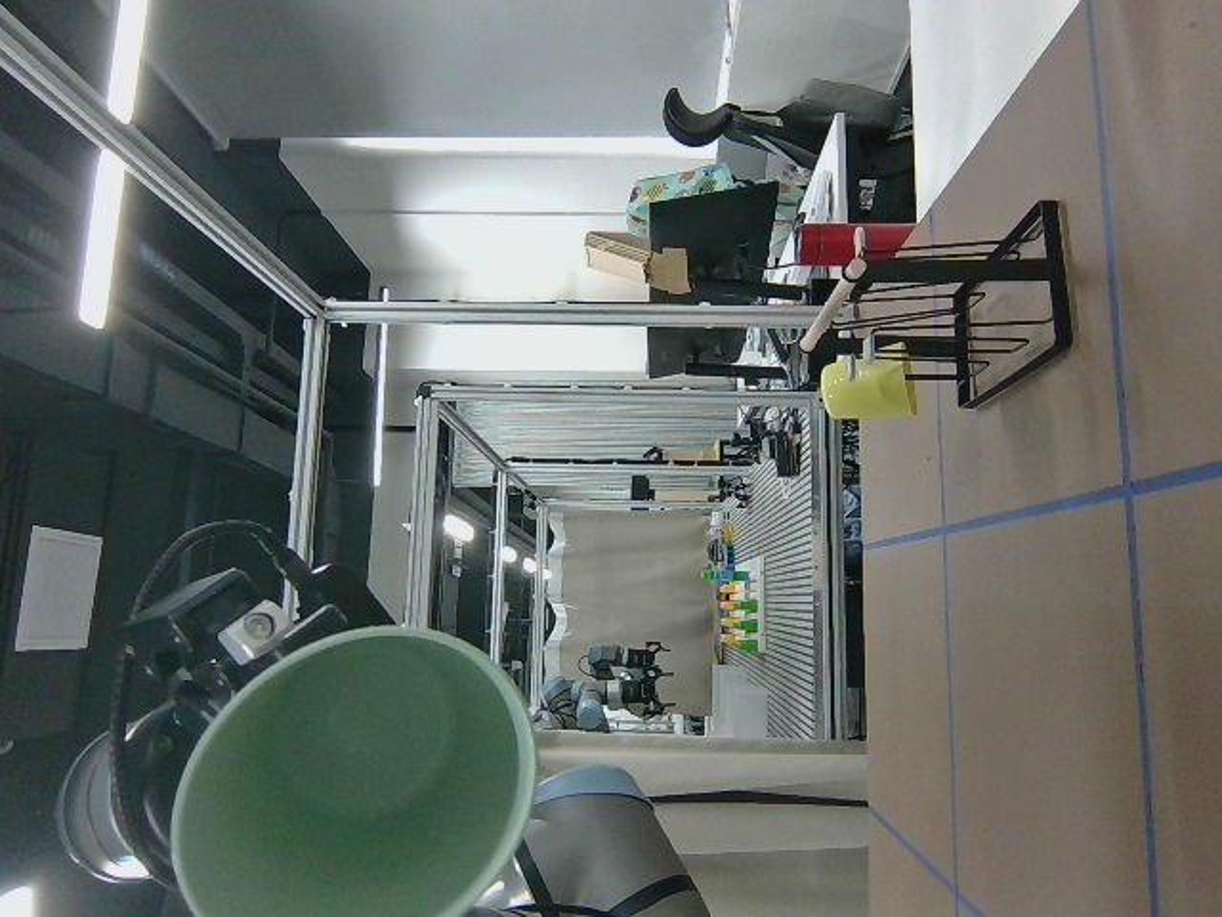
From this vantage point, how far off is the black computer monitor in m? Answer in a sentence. The black computer monitor sits 2.290 m from the camera.
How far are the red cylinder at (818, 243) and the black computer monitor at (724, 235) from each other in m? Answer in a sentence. The actual distance between the red cylinder at (818, 243) and the black computer monitor at (724, 235) is close to 0.993 m.
